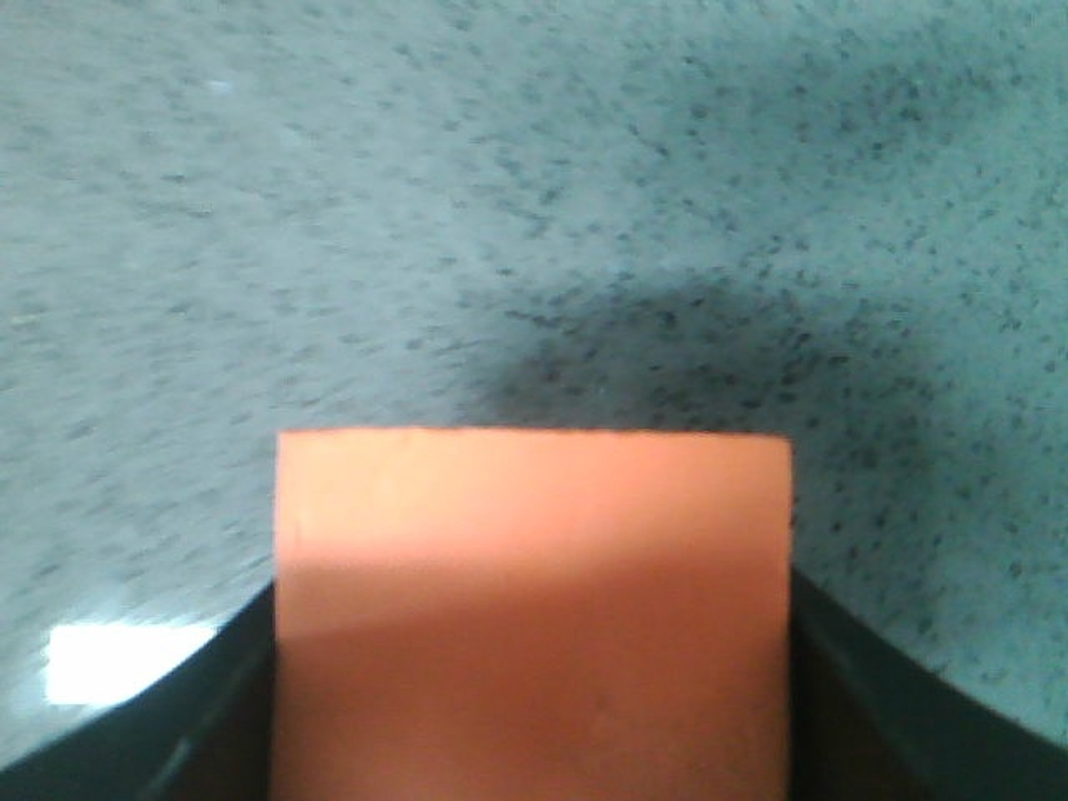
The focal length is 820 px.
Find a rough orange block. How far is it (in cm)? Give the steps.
Position in the image: (528, 616)
Endpoints: (277, 614), (786, 614)
Size in pixels = 786 - 277 = 509 px
Actual size: about 5.4 cm
Distance = focal length * actual size / size in pixels = 820 * 5.4 / 509 = 8.7 cm
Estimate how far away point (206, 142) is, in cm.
19.2
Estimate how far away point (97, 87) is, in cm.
19.3
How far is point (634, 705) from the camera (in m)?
0.076
